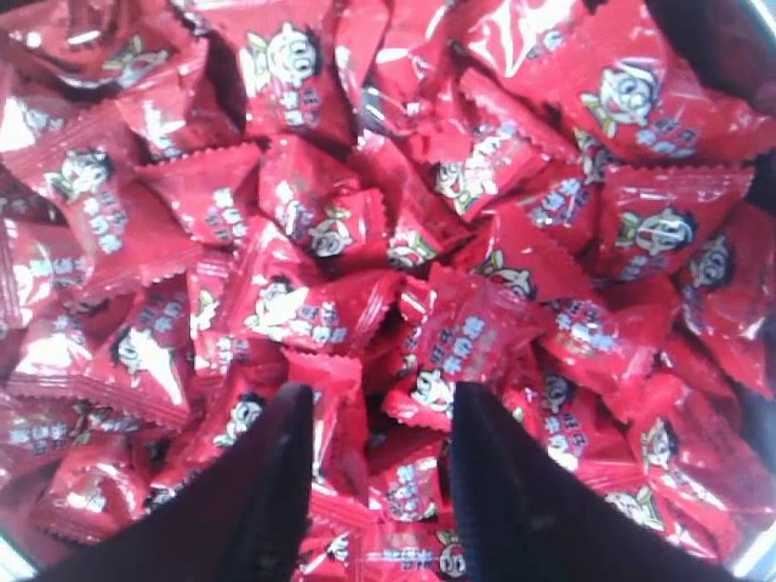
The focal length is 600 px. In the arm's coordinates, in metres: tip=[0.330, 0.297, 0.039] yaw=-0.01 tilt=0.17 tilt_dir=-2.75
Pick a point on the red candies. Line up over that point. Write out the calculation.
Red candies: pixel (329, 232)
Spot straight below the gripper: (404, 336)
Error right in the picture ≈ -0.019 m
Error up in the picture ≈ 0.026 m
Picture right, in the arm's axes = (cos(yaw), sin(yaw)) = (cos(-0.01), sin(-0.01)) = (1.000, -0.010)
Picture up, in the arm's axes = (-sin(yaw), cos(yaw)) = (0.010, 1.000)
Move = error right · picture right + error up · picture up = -0.019 · (1.000, -0.010) + 0.026 · (0.010, 1.000) = (-0.019, 0.026) m
Goal = tip + move = (0.330, 0.297) + (-0.019, 0.026) = (0.311, 0.323) m
Length of the move = √((-0.019)² + 0.026²) = 0.032 m
Lined up to begin with (within 0.02 m)? 0.032 ≥ 0.02, so no
